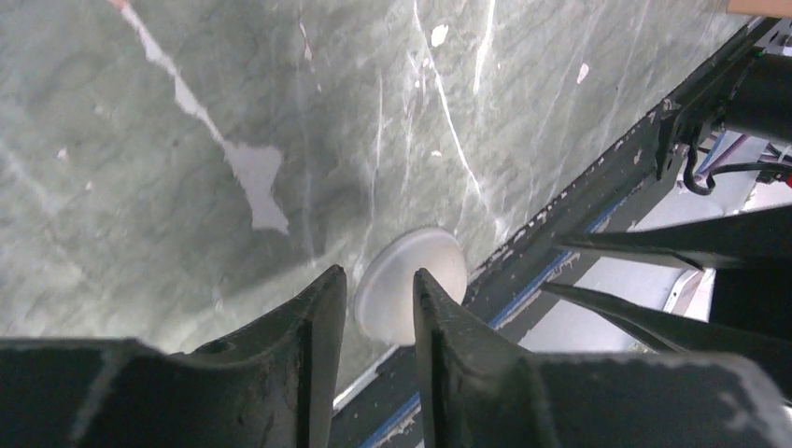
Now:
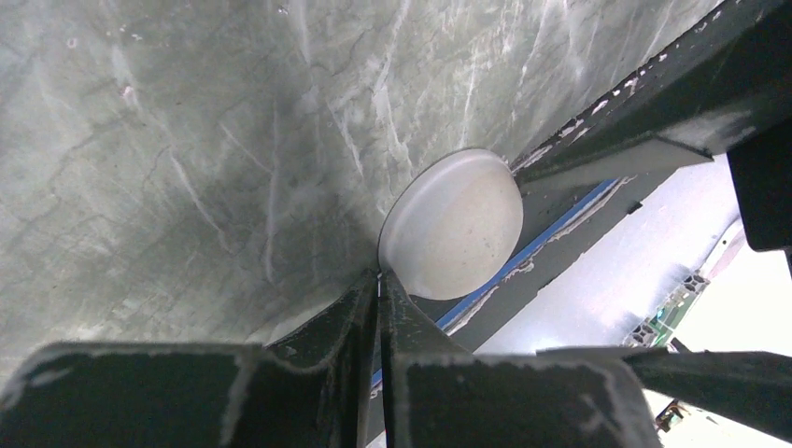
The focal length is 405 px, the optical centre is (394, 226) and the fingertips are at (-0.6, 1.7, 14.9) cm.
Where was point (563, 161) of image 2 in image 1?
[496, 274]
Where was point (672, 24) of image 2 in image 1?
[566, 176]
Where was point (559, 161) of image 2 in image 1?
[493, 275]
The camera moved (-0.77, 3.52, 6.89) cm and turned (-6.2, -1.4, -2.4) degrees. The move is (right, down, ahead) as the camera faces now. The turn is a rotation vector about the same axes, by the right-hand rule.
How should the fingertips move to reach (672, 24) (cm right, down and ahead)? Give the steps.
Match in image 1: (566, 176)
Lens distortion: small
Without the rotation = (566, 176) rotated by (6.2, 1.4, 2.4) degrees = (584, 138)
Parallax in y = 138 − 24 = 114 px
Pixels from centre = 138 − 226 = -88 px
Depth = (focal length × move down − pixels from centre × move ahead) ÷ parallax = (405 × 3.52 − (-88) × 6.89) ÷ 114 = (1425.6 − (-606.32)) ÷ 114 = 2031.92 ÷ 114 = 17.8 cm
Right of the camera ≈ 12.4 cm
Down from the camera ≈ -9.0 cm
Offset = (right, down, depth) − fingertips = (12.4, -9.0, 17.8) − (-0.6, 1.7, 14.9) = (13.0, -10.7, 2.9) cm
Would the fingertips close on that exact spot? no
